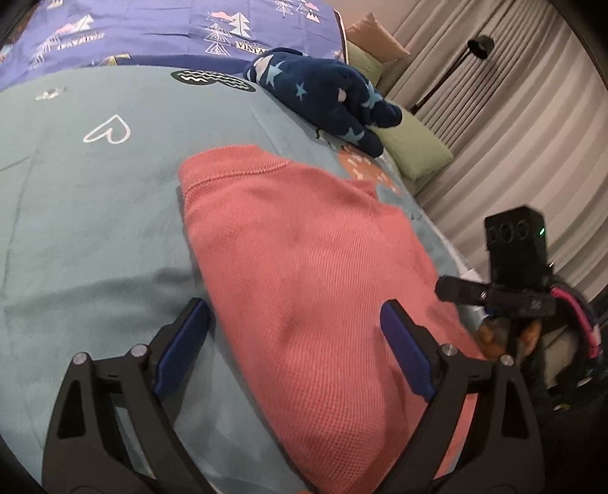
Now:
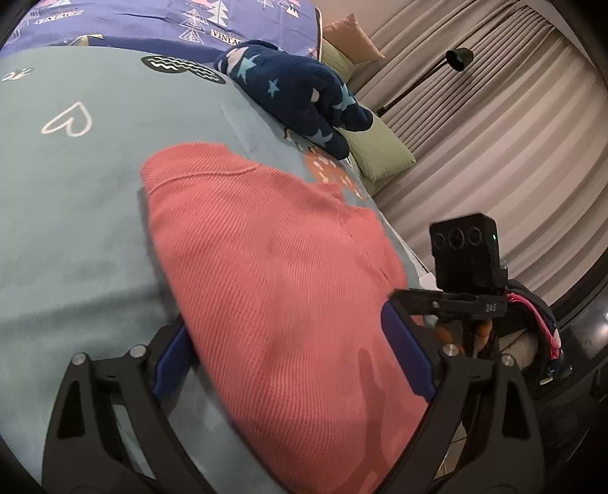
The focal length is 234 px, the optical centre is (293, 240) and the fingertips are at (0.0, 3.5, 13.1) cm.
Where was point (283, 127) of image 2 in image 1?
[315, 128]
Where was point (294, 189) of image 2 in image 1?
[325, 184]
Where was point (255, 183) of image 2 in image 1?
[286, 179]
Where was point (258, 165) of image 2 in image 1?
[289, 162]
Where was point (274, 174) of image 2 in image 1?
[306, 170]
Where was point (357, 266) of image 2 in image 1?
[386, 259]
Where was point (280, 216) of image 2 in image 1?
[310, 208]
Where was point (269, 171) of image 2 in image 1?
[301, 168]
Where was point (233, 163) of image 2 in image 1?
[265, 162]
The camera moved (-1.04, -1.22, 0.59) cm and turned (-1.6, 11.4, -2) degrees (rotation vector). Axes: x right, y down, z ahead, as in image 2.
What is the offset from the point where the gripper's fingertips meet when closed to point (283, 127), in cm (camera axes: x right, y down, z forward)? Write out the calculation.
In image 1: (315, 128)
Lens distortion: too large to triangulate
Depth by eye ≈ 31.1 cm
Right of the camera ≈ -1.4 cm
Down from the camera ≈ -16.3 cm
From the fingertips = (right, down, depth) − fingertips = (-1.4, -16.3, 31.1) − (0.0, 3.5, 13.1) = (-1.4, -19.8, 18.0) cm
Between the fingers? no
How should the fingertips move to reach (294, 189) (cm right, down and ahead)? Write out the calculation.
In image 1: (325, 184)
Lens distortion: small
Without the rotation = (325, 184) rotated by (1.6, -11.4, 2) degrees = (280, 178)
Disparity in x = 280 − 294 = -14 px
Pixels from centre = 280 − 293 = -13 px
Depth = (focal length × move right − pixels from centre × move ahead) ÷ disparity = (234 × (-1.04) − (-13) × 0.59) ÷ (-14) = (-243.36 − (-7.67)) ÷ (-14) = -235.69 ÷ (-14) = 16.8 cm
Right of the camera = (x − centre x) × depth ÷ focal length = (294 − 293) × 16.8 ÷ 234 = 0.1 cm
Down from the camera = (y − centre y) × depth ÷ focal length = (189 − 240) × 16.8 ÷ 234 = -3.7 cm
From the fingertips = (right, down, depth) − fingertips = (0.1, -3.7, 16.8) − (0.0, 3.5, 13.1) = (0.1, -7.2, 3.7) cm
Between the fingers? no
